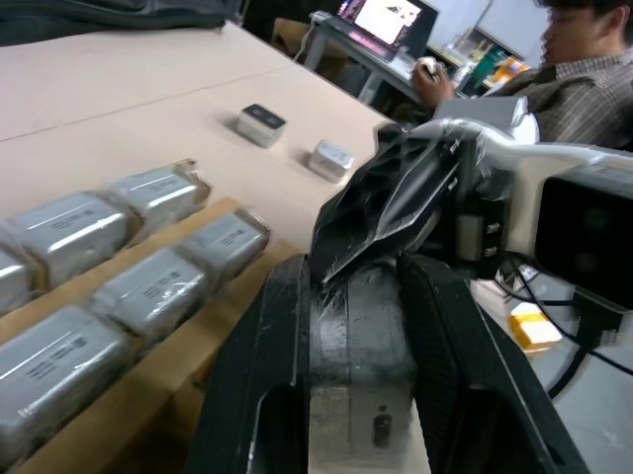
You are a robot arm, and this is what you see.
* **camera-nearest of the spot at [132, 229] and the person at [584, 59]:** the spot at [132, 229]
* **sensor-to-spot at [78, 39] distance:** 384 millimeters
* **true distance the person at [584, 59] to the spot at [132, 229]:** 1027 millimeters
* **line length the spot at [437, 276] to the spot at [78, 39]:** 450 millimeters
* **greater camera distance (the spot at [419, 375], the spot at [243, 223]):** the spot at [243, 223]
